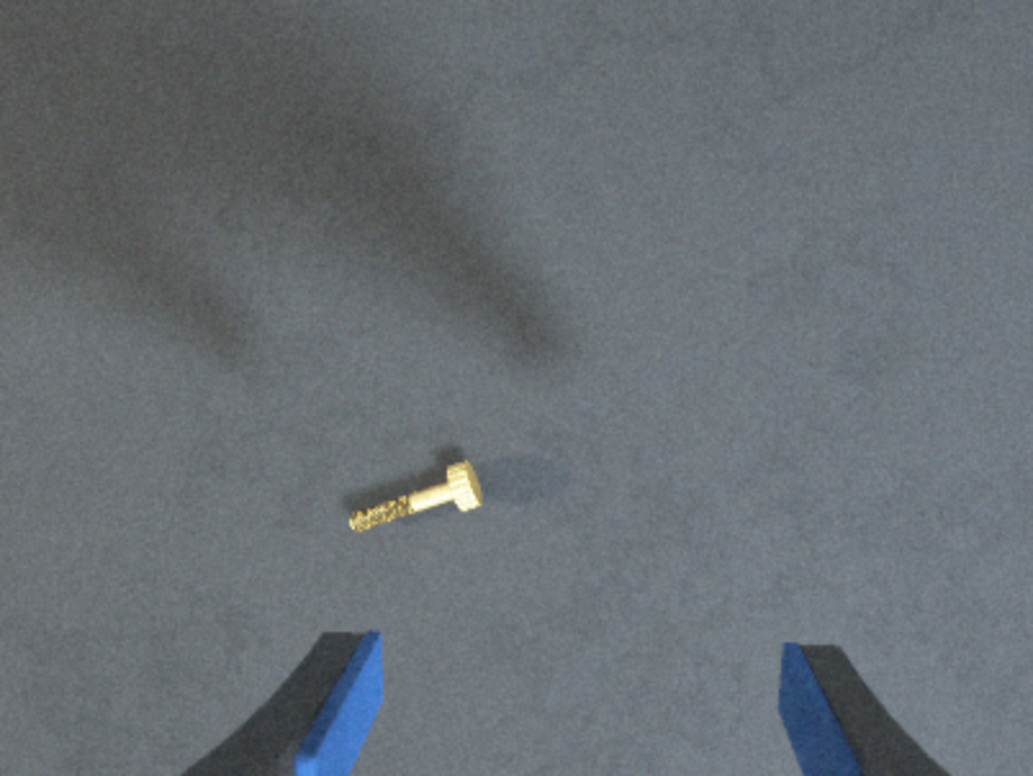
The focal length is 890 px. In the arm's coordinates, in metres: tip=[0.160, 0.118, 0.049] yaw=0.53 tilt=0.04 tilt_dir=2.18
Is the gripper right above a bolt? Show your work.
Bolt: pixel (425, 499)
Going straight down, the gripper lands at: (587, 514)
Offset right in the picture ≈ -0.041 m
Offset up in the picture ≈ 0.005 m
Picture right, in the arm's axes = (cos(yaw), sin(yaw)) = (cos(0.53), sin(0.53)) = (0.863, 0.506)
Picture up, in the arm's axes = (-sin(yaw), cos(yaw)) = (-0.506, 0.863)
Move = offset right × picture right + offset up × picture up = -0.041 × (0.863, 0.506) + 0.005 × (-0.506, 0.863) = (-0.038, -0.016) m
New position = tip + move = (0.160, 0.118) + (-0.038, -0.016) = (0.122, 0.102) m
Length of the move = √((-0.038)² + (-0.016)²) = 0.041 m
Lined up (within 0.02 m)? 0.041 ≥ 0.02, so no
